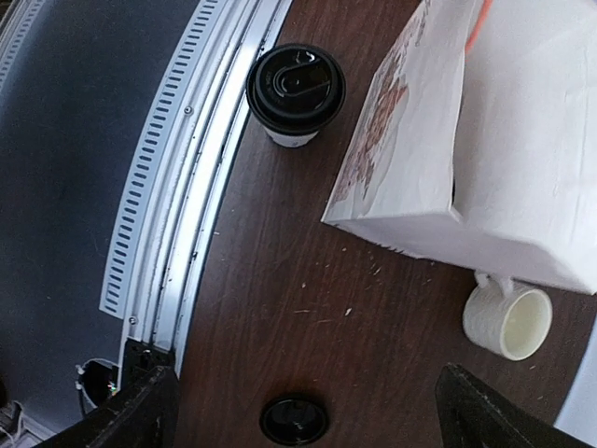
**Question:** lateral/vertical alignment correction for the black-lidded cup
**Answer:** Left by 0.009m; up by 0.094m.

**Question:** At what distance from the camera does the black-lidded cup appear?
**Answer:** About 0.250m.

